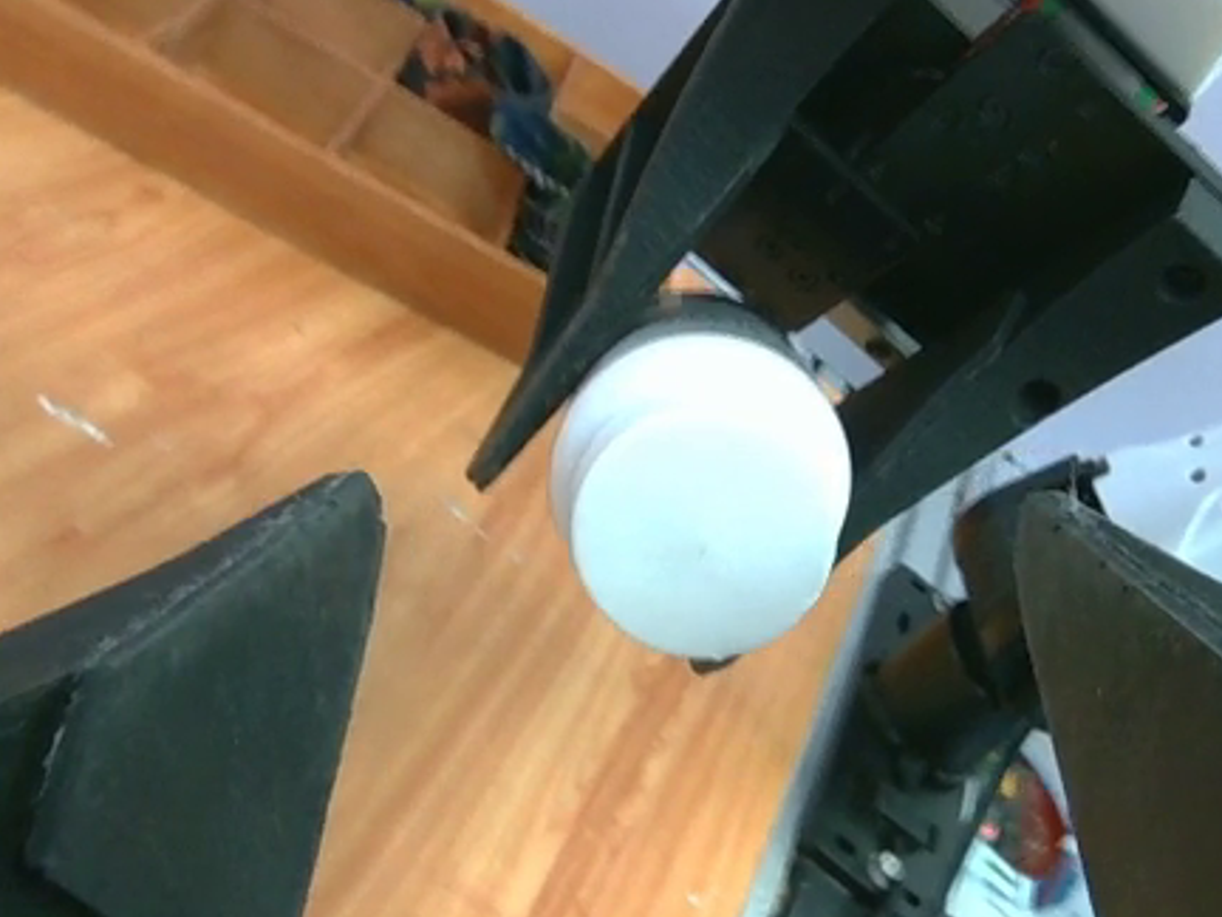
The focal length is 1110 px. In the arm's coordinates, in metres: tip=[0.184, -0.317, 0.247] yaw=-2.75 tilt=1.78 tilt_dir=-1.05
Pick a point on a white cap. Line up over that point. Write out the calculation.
White cap: pixel (702, 459)
Spot straight below the gripper: (636, 571)
Error right in the picture ≈ 0.001 m
Error up in the picture ≈ 0.009 m
Picture right, in the arm's axes = (cos(yaw), sin(yaw)) = (cos(-2.75), sin(-2.75)) = (-0.924, -0.382)
Picture up, in the arm's axes = (-sin(yaw), cos(yaw)) = (0.382, -0.924)
Move = error right × picture right + error up × picture up = 0.001 × (-0.924, -0.382) + 0.009 × (0.382, -0.924) = (0.003, -0.009) m
Target = tip + move = (0.184, -0.317) + (0.003, -0.009) = (0.187, -0.326) m
Length of the move = √(0.003² + (-0.009)²) = 0.009 m
Lined up before moving (within 0.02 m)? 0.009 < 0.02, so yes
